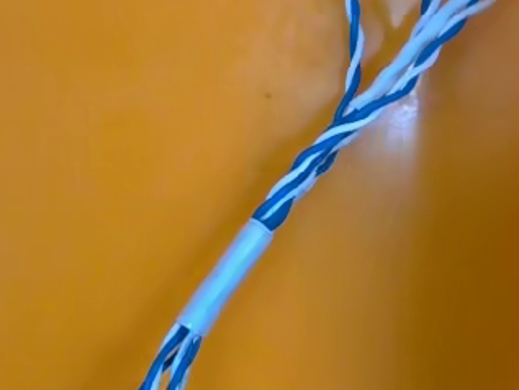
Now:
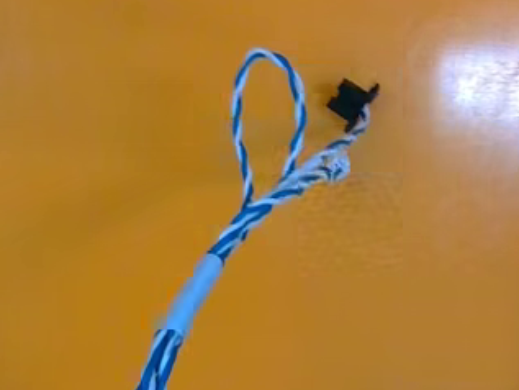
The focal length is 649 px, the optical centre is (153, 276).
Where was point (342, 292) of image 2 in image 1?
out of view
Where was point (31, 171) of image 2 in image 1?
out of view
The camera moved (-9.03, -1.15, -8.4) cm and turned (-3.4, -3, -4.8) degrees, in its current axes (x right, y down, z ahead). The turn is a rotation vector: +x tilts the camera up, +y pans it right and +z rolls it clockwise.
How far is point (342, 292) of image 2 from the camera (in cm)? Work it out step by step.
In image 1: out of view, so can't triangulate
Estimated depth ~ 19.5 cm
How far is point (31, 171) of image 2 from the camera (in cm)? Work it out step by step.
In image 1: out of view, so can't triangulate
Estimated depth ~ 18.9 cm
